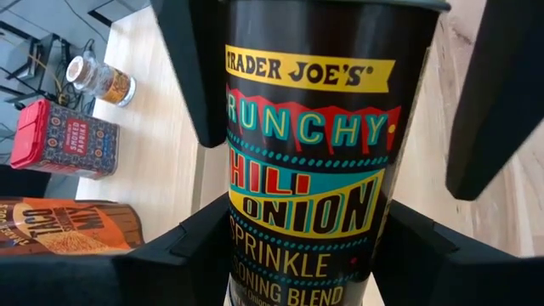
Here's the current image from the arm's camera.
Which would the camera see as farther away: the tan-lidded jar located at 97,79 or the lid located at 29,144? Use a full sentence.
Of the tan-lidded jar located at 97,79 and the lid located at 29,144, the camera is farther from the tan-lidded jar.
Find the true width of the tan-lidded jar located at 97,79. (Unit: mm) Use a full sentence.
The width across the tan-lidded jar located at 97,79 works out to 38 millimetres.
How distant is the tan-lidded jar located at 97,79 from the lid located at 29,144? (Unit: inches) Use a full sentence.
Taking depth into account, the lid located at 29,144 and the tan-lidded jar located at 97,79 are 3.7 inches apart.
